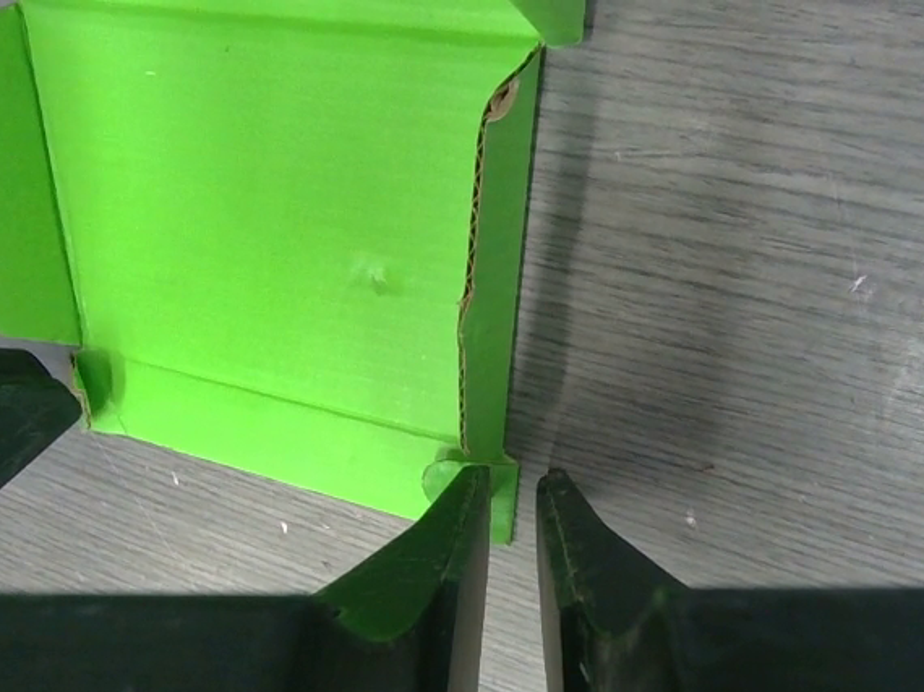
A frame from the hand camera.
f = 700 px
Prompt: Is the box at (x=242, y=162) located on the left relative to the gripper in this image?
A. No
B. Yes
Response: B. Yes

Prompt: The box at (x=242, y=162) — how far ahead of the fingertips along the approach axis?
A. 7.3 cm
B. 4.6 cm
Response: B. 4.6 cm

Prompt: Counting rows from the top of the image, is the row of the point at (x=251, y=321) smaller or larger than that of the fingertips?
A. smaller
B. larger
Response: A. smaller

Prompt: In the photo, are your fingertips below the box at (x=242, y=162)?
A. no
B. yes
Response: B. yes

